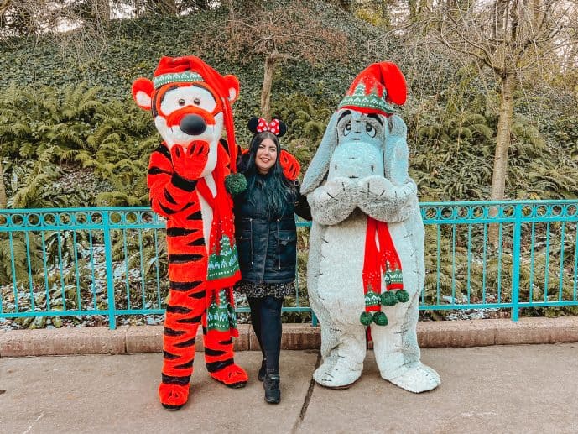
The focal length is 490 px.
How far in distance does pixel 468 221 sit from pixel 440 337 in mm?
1035

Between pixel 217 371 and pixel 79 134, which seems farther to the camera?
pixel 79 134

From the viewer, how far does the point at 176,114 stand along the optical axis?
9.98ft

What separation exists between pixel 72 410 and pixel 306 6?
12665mm

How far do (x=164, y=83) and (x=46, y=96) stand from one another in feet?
33.2

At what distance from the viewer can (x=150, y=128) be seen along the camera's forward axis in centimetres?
1091

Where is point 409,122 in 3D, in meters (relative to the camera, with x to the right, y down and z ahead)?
(2.68, -2.08, 10.77)

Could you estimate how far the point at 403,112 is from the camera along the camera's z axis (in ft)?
35.7

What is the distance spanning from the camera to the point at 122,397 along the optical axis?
11.2 feet

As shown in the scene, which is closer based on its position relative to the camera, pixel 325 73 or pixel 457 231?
pixel 457 231

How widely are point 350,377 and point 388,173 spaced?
146 cm

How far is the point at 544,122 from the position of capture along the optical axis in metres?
10.9

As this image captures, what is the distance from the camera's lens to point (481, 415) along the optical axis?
10.1 feet

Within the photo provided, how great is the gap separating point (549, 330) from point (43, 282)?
18.0 feet

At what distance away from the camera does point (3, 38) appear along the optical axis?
15.7 metres

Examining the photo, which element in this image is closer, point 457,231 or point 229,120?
point 229,120

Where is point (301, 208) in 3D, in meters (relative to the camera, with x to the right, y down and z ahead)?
(0.09, -0.06, 3.59)

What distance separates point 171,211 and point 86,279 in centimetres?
320

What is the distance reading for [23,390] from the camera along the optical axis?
3.54 meters

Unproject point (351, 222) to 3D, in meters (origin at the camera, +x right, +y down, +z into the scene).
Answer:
(0.42, 0.03, 3.27)

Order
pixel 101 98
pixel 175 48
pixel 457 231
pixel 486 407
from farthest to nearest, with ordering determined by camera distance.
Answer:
pixel 175 48 > pixel 101 98 > pixel 457 231 > pixel 486 407

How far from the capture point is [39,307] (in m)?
5.29

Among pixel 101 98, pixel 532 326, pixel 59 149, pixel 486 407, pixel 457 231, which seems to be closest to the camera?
pixel 486 407
